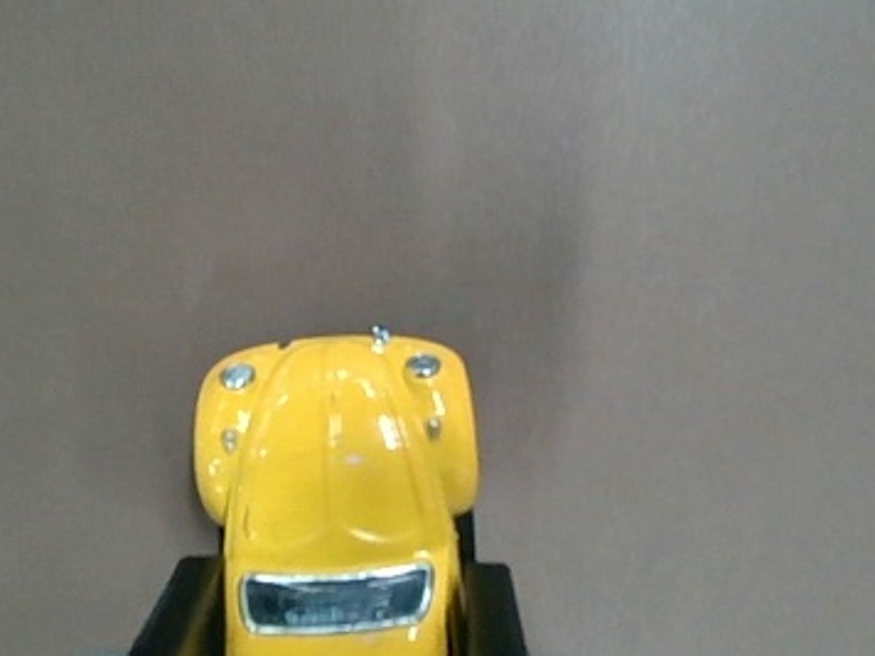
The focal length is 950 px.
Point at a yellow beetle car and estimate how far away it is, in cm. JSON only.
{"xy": [333, 443], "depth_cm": 14.6}
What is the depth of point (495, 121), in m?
0.18
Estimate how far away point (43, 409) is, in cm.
17.9
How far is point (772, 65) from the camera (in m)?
0.18
